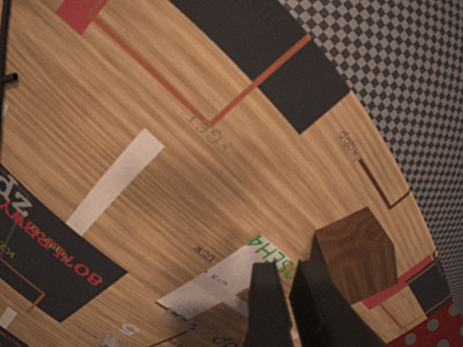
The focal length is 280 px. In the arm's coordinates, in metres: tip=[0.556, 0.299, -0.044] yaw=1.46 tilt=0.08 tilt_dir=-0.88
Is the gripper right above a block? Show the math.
Block: pixel (358, 255)
Where the gripper would land: (264, 192)
Offset right in the image ≈ 0.043 m
Offset up in the image ≈ -0.014 m
Image right, in the arm's axes = (cos(yaw), sin(yaw)) = (cos(1.46), sin(1.46)) = (0.111, 0.994)
Image up, in the arm's axes = (-sin(yaw), cos(yaw)) = (-0.994, 0.111)
Move = offset right × image right + offset up × image up = 0.043 × (0.111, 0.994) + (-0.014) × (-0.994, 0.111) = (0.019, 0.041) m
Target = tip + move = (0.556, 0.299) + (0.019, 0.041) = (0.575, 0.340) m
Length of the move = √(0.019² + 0.041²) = 0.045 m
Lined up (within 0.02 m)? 0.045 ≥ 0.02, so no
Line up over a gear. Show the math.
Gear: pixel (112, 344)
Where the gripper would land: (264, 192)
Offset right in the image ≈ -0.108 m
Offset up in the image ≈ -0.150 m
Image right, in the arm's axes = (cos(yaw), sin(yaw)) = (cos(1.46), sin(1.46)) = (0.111, 0.994)
Image up, in the arm's axes = (-sin(yaw), cos(yaw)) = (-0.994, 0.111)
Move = offset right × image right + offset up × image up = -0.108 × (0.111, 0.994) + (-0.150) × (-0.994, 0.111) = (0.137, -0.124) m
Target = tip + move = (0.556, 0.299) + (0.137, -0.124) = (0.693, 0.175) m
Length of the move = √(0.137² + (-0.124)²) = 0.185 m
Already lined up (within 0.02 m)? 0.185 ≥ 0.02, so no
